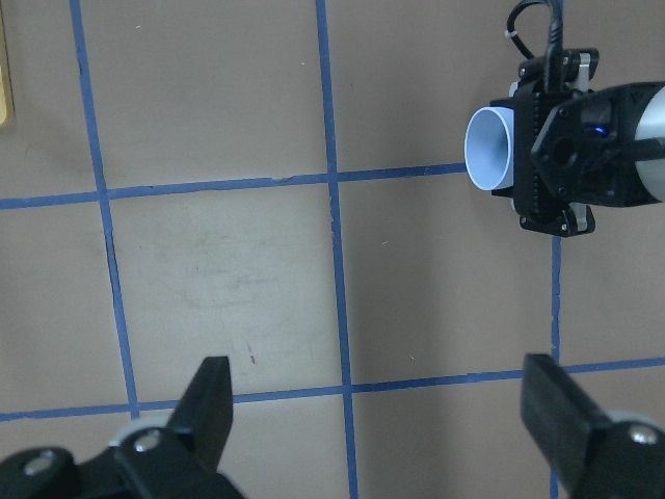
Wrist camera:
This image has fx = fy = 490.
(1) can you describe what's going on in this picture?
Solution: a black robot gripper at the upper right is holding a white cup on its side over a grey-brown surface. the surface is marked with a grid of blue lines, and the dark fingers of another gripper poke in at the bottom corners. a bit of something yellowish shows at the top left edge.
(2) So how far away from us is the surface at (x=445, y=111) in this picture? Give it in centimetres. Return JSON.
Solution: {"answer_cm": 49.6}
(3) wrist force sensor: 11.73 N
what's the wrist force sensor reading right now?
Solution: it reads 11.73 N
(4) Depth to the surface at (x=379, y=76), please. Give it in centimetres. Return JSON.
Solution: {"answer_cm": 48.7}
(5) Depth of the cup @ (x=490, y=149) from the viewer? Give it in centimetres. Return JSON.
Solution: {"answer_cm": 44.0}
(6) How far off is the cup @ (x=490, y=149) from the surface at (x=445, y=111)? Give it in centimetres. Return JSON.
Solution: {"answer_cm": 8.0}
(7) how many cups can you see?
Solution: there's just one cup.
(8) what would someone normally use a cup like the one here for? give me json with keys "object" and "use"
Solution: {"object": "cup", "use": "holding drinks"}
